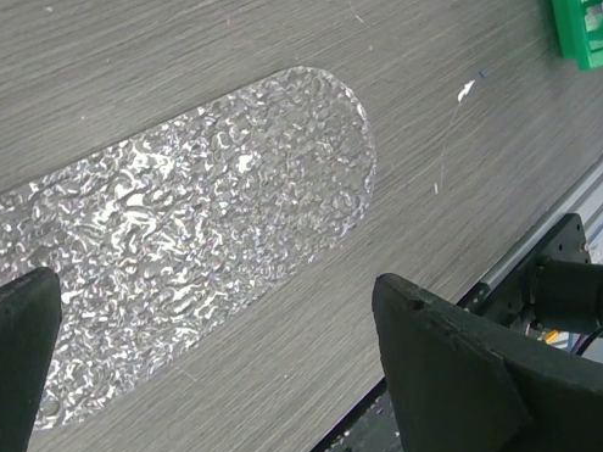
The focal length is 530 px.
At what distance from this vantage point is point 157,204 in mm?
273

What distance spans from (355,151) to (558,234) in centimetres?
27.8

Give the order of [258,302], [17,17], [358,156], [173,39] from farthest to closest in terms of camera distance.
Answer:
[358,156], [258,302], [173,39], [17,17]

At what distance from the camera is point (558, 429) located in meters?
0.073

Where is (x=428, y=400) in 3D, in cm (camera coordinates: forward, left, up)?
(11.4, -2.6, -3.6)

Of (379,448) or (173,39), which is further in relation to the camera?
(379,448)

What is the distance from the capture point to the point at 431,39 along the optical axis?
424mm

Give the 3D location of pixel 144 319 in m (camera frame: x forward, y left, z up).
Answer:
(0.270, 0.083, -0.050)

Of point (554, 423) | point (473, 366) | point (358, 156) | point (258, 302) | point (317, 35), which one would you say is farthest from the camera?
point (358, 156)

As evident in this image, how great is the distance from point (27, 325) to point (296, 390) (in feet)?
0.818

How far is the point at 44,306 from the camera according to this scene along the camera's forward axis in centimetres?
12.7

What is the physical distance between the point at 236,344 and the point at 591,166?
18.74 inches

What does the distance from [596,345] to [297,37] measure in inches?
19.19

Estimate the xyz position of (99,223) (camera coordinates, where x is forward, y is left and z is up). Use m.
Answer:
(0.253, 0.101, 0.001)

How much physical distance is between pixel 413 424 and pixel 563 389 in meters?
0.056

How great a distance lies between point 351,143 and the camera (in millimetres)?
368

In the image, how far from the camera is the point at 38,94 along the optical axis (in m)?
0.231

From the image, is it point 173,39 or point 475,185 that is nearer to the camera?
point 173,39

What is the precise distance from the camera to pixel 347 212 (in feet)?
1.206

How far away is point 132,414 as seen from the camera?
268mm

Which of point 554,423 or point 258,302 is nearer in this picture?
point 554,423

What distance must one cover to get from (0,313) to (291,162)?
0.807ft

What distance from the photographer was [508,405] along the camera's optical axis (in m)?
0.084
